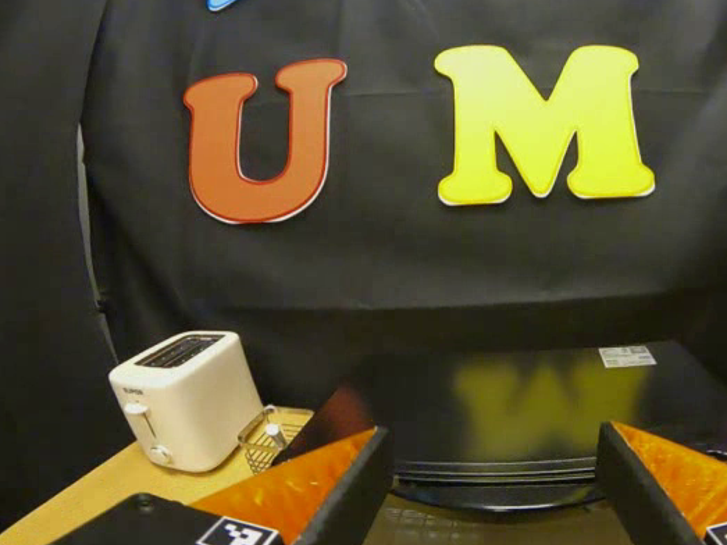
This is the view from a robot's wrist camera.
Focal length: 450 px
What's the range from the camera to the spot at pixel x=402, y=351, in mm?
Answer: about 644 mm
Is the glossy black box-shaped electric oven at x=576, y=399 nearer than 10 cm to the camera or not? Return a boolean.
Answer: false
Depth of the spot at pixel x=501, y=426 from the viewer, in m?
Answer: about 0.267 m
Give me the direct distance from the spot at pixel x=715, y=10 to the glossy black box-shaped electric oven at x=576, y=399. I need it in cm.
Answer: about 73.6 cm
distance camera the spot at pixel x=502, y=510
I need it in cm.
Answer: about 19.4 cm
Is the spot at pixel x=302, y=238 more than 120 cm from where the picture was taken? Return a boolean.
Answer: false
